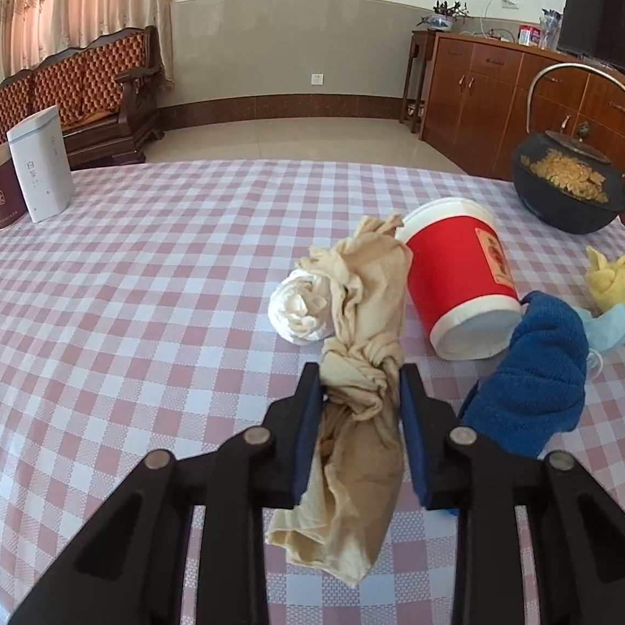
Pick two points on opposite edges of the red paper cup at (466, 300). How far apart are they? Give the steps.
Actual size ≈ 9.9 cm
Endpoints: (433, 200), (486, 358)
Size in pixels = √((486 - 433)² + (358 - 200)²) = 167 px
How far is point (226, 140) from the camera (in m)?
1.77
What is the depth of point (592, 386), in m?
0.17
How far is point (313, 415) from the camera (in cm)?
9.1
